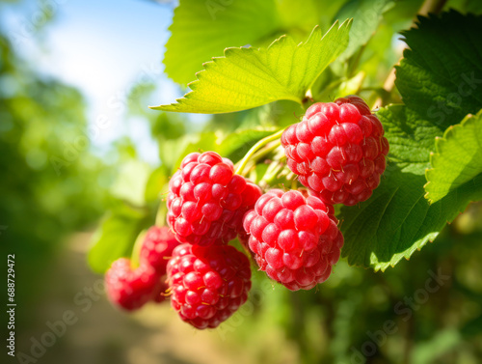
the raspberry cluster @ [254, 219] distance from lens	10.2 centimetres
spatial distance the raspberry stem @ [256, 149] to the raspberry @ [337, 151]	2.0 centimetres
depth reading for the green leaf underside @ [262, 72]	10.1 centimetres
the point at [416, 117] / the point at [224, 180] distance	4.2 centimetres
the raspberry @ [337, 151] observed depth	9.5 centimetres
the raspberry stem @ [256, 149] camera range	10.9 centimetres
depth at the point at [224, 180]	10.6 centimetres
